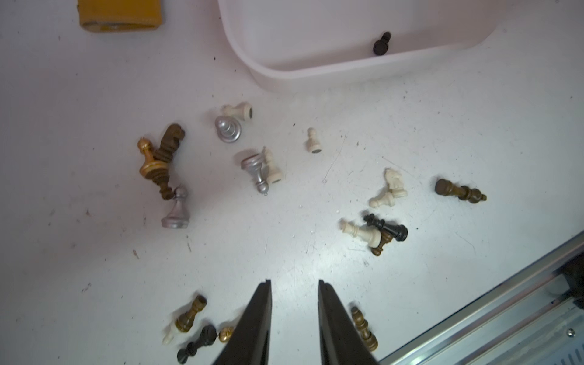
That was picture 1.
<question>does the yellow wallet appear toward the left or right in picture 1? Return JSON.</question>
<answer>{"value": "left"}</answer>
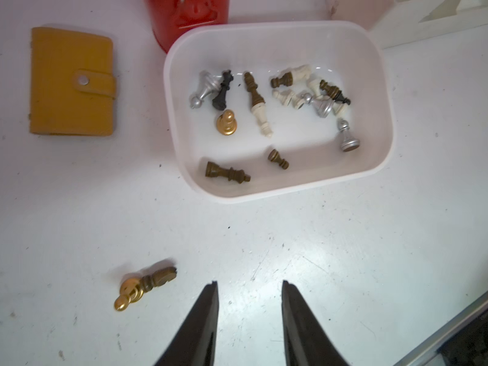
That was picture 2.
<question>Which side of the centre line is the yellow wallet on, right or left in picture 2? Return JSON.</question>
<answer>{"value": "left"}</answer>
